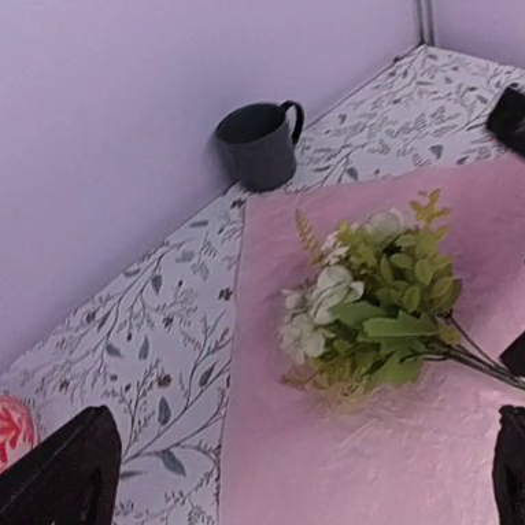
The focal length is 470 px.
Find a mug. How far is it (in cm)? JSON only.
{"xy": [257, 143], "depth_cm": 55.5}
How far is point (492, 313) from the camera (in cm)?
41.2
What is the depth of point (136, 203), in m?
0.555
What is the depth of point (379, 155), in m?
0.621
